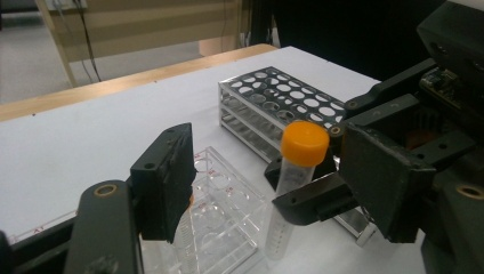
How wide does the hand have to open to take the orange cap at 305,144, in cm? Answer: About 2.0 cm
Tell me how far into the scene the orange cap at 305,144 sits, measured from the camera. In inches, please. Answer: About 4.2 in
